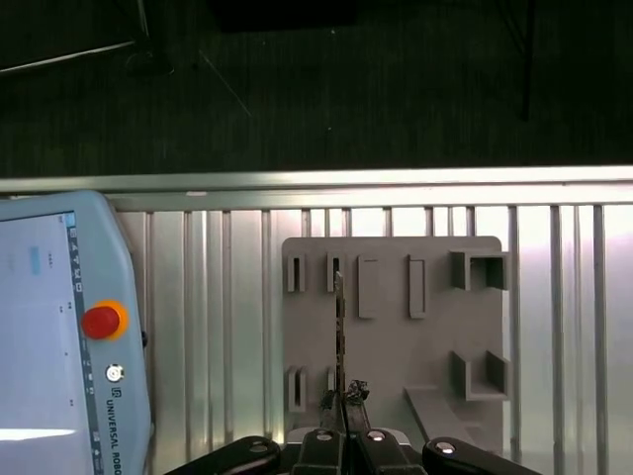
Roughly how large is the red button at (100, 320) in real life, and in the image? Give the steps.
Real span ≈ 2.8 cm
Opposite edges: (100, 307), (100, 338)
Span in the image = 338 - 307 = 31 px
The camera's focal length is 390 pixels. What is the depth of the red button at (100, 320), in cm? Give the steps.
Depth = focal length · real span / span in the image = 390 · 2.8 / 31 = 35.2 cm
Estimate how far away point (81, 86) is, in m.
1.235
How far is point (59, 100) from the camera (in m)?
1.242
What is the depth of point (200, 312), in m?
0.390
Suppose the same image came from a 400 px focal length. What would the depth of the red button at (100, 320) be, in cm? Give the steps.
Depth = focal length · real span / span in the image = 400 · 2.8 / 31 = 36.1 cm
